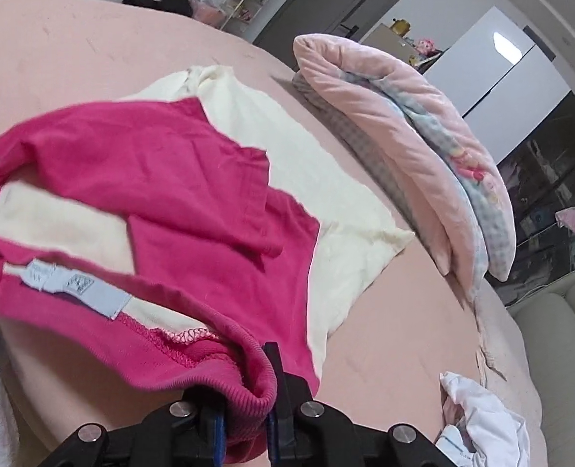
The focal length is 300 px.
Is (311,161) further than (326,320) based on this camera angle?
Yes

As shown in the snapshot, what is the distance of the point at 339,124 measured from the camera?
3.062 ft

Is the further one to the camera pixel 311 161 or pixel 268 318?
pixel 311 161

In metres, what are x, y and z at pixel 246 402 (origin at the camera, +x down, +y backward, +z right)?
(0.048, -0.074, -0.011)

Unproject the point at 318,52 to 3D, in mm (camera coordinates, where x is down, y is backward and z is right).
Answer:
(-572, -814, 112)

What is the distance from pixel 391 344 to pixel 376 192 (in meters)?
0.495

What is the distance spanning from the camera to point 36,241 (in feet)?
0.435

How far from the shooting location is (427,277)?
624mm

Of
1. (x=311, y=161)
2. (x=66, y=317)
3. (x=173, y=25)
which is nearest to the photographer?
(x=66, y=317)

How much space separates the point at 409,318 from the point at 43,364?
1.478ft

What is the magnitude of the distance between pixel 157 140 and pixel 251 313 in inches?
7.06

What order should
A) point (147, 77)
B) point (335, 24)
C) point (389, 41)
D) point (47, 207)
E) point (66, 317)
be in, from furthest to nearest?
point (335, 24) → point (389, 41) → point (147, 77) → point (47, 207) → point (66, 317)

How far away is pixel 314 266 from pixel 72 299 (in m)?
0.239

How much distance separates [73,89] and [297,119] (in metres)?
0.552

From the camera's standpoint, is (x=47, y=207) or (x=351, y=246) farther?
(x=351, y=246)

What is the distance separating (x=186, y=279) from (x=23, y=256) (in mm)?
103

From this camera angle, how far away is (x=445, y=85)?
1694 mm

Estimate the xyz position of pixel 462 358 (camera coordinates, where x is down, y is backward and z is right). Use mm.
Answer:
(242, -511, 379)

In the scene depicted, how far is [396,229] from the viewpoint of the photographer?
62.9cm

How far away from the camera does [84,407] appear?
10.1 cm

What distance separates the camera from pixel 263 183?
0.297 metres

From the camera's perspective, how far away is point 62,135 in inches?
6.35

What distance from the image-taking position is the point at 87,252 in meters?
0.151
